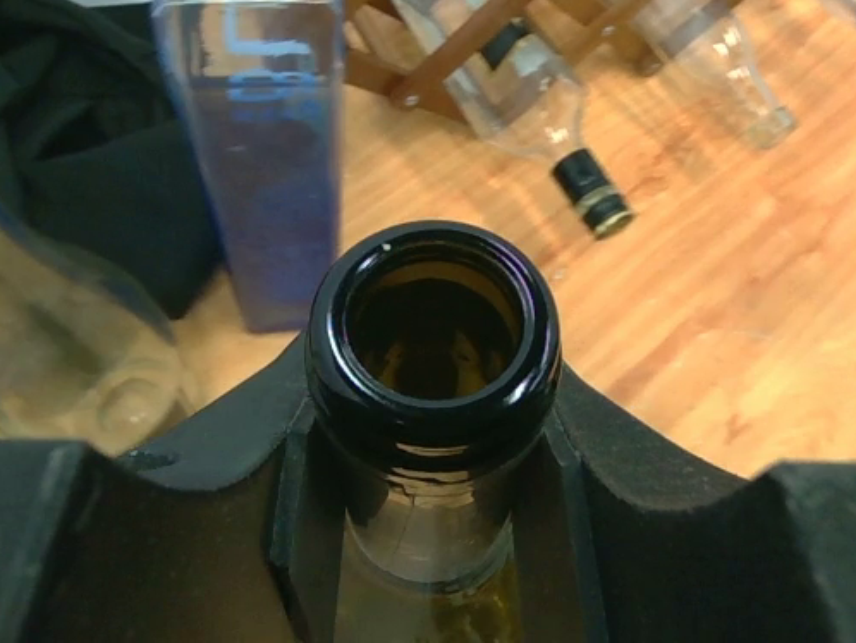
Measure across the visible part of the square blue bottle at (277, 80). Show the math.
Physical size ≈ 5.8 cm
Endpoints: (167, 80), (341, 80)
Apparent size = 341 − 167 = 174 px
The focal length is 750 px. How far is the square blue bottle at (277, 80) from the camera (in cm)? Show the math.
Distance from the camera = focal length × physical size ÷ apparent size = 750 × 5.8 ÷ 174 = 25.0 cm
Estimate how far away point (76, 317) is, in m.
0.272
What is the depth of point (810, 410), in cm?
48.9
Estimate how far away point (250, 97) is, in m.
0.259
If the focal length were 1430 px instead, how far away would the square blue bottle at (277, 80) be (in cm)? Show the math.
Distance from the camera = focal length × physical size ÷ apparent size = 1430 × 5.8 ÷ 174 = 47.7 cm
